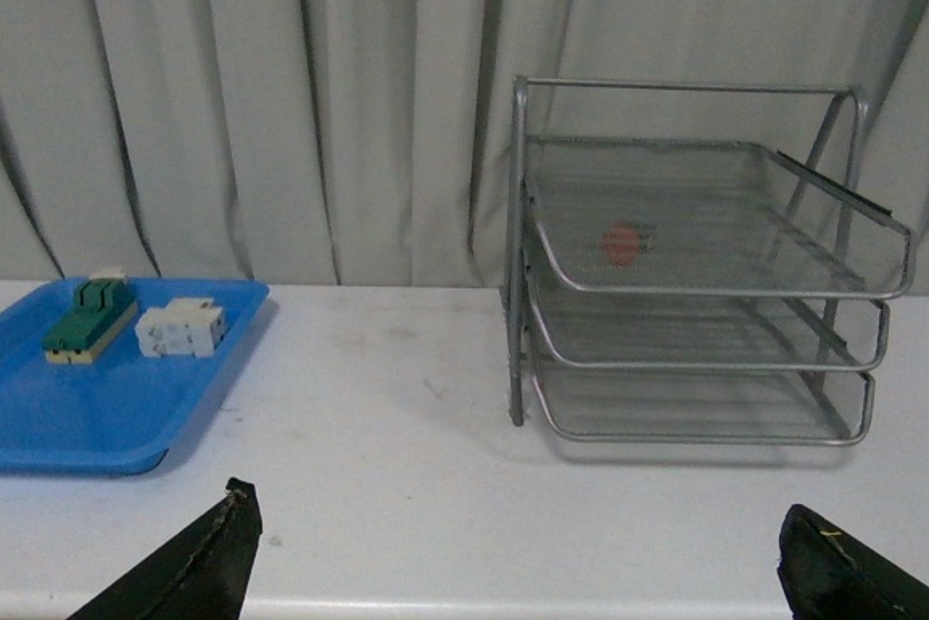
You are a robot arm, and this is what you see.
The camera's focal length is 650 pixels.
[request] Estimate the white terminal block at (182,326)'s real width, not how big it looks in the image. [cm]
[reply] Approximately 8.4 centimetres.
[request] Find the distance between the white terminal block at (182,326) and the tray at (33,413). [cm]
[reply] Approximately 14.7 centimetres.
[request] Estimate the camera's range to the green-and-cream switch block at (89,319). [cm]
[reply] Approximately 63.7 centimetres.
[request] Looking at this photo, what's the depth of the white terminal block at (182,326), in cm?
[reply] Approximately 61.8 centimetres.
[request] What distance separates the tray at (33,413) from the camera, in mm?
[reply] Approximately 558 millimetres.
